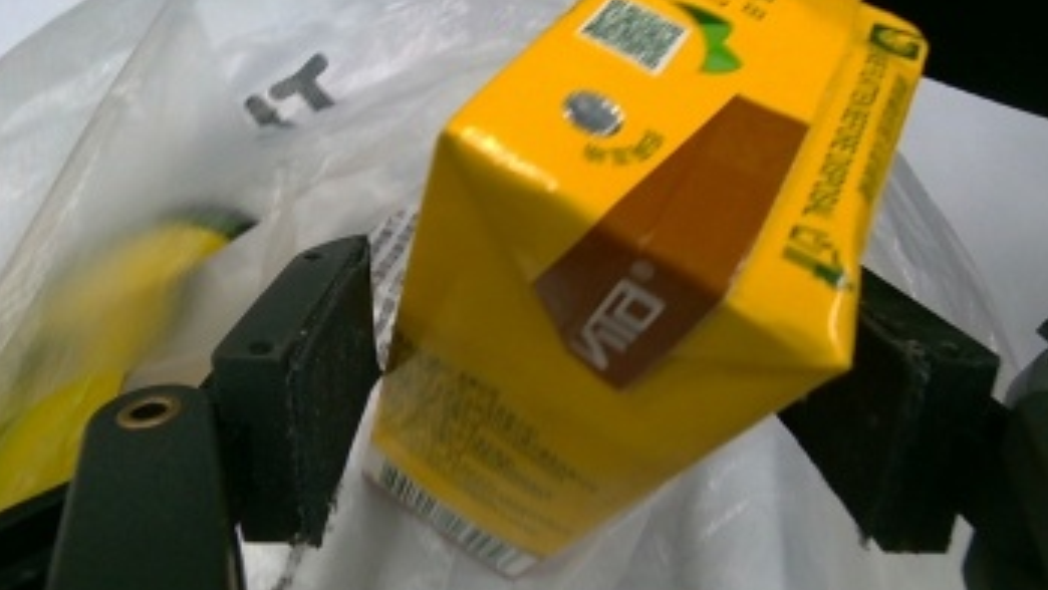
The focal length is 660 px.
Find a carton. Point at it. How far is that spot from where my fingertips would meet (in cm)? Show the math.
Where the fingertips would meet: at (558, 285), depth: about 11.2 cm
Carton: at (661, 161), depth: about 6.1 cm
Forward = object depth - fingertip depth = 6.1 - 11.2 = -5.1 cm
Right of the fingertips: about 0.5 cm
Down from the fingertips: about -1.2 cm
Distance = sqrt(forward^2 + right^2 + down^2) = sqrt((-5.1)^2 + 0.5^2 + (-1.2)^2) = 5.3 cm
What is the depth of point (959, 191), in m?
0.24
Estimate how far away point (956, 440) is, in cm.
7.0
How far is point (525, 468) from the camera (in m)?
0.09
